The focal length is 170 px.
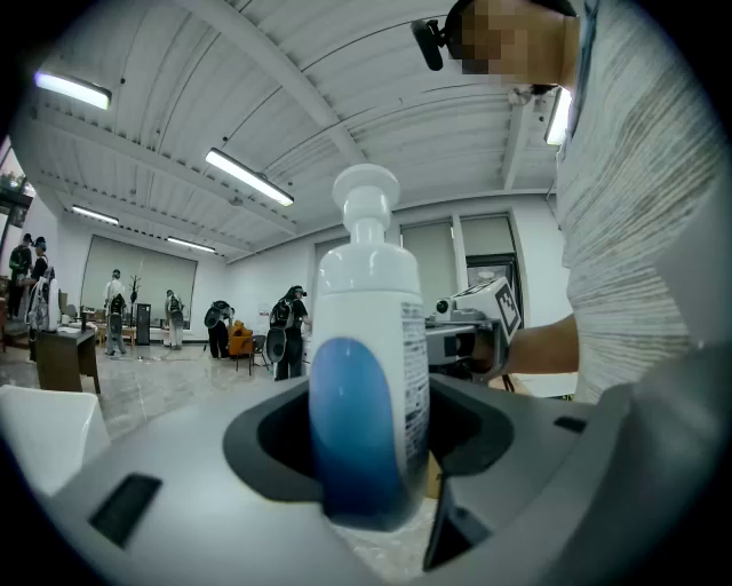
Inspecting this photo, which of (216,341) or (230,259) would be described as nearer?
(216,341)

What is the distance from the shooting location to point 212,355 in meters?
2.94

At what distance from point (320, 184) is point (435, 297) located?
2.30 meters

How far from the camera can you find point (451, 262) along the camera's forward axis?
233.4 cm

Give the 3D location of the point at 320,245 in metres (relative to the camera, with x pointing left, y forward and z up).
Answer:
(0.942, 3.417, 0.959)

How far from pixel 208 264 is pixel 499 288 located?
665.6 cm

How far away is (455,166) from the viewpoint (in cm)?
174.2

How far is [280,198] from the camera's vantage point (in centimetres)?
195.2

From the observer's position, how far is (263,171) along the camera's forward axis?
1.56 meters

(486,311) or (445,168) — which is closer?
(486,311)

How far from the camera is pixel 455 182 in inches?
79.54

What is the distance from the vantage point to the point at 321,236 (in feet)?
10.82

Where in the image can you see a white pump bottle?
[364, 345]

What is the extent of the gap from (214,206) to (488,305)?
3.92 meters

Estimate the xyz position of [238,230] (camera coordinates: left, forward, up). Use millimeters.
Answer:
(2954, 3323, 1419)

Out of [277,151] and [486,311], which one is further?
[277,151]

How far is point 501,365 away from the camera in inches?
5.72

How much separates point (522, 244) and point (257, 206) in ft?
13.15
